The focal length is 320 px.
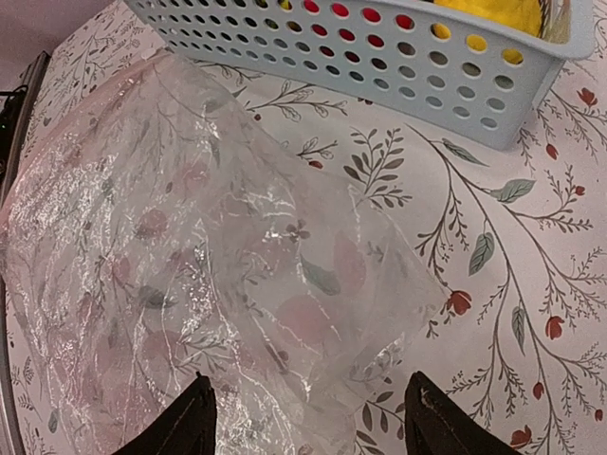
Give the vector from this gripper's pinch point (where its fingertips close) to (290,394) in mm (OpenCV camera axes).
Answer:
(-8, 29, 48)

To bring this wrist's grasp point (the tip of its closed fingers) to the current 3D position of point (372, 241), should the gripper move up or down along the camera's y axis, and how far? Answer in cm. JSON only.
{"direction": "up", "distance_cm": 4.5}

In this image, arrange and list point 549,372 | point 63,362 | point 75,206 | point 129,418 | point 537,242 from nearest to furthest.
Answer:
point 549,372 < point 537,242 < point 129,418 < point 63,362 < point 75,206

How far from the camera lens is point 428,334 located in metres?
0.135

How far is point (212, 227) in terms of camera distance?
7.14 inches

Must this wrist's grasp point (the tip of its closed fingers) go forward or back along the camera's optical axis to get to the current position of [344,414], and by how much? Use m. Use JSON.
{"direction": "forward", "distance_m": 0.039}

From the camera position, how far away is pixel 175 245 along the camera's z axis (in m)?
0.184

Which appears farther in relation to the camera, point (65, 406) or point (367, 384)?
point (65, 406)

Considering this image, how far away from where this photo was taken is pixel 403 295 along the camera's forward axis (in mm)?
144

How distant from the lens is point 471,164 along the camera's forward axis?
6.09 inches

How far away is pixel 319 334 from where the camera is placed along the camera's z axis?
0.486ft

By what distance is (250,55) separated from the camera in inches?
7.56

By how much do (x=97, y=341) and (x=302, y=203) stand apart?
0.166 meters

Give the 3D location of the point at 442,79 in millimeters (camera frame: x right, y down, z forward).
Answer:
(62, -66, 127)

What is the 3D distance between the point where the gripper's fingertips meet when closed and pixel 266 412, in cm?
6.6

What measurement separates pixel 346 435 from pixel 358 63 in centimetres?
18.2

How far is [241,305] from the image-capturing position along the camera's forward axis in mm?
162

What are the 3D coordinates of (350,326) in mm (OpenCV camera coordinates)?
(21, 47, 146)

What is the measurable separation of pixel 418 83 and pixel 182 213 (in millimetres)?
153

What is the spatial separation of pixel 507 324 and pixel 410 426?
77mm

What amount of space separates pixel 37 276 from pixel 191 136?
7.49 inches

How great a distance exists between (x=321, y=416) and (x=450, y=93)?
0.538ft

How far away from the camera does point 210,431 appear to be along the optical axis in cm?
8.5

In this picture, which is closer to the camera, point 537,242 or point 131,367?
point 537,242

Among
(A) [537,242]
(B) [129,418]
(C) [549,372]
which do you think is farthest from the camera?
(B) [129,418]

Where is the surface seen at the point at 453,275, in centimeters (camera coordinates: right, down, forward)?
(7.0, 2.4, 14.1)

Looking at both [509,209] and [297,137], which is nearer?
[509,209]
